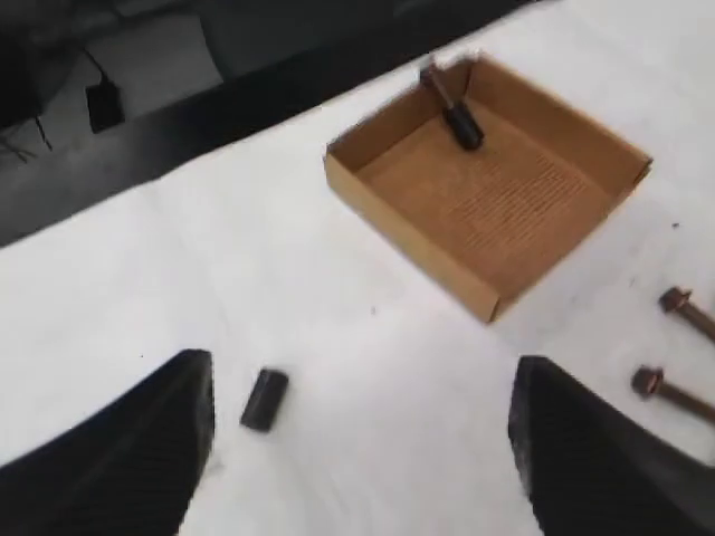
I'm trying to figure out if the box at (402, 239) or pixel (573, 400) is closer to the camera. Which?
Pixel (573, 400).
Which is further into the scene, the loose sleeve at (265, 398) or pixel (116, 434)?
The loose sleeve at (265, 398).
Depth reading at pixel (418, 226)?
15.2 inches.
Depth estimate for pixel (318, 315), please.
13.8 inches.
With pixel (274, 472) as zero, what's the depth of pixel (379, 306)?
2.0 inches.
Using depth, how far is the loose sleeve at (265, 398) from the box at (402, 239)?
5.1 inches.
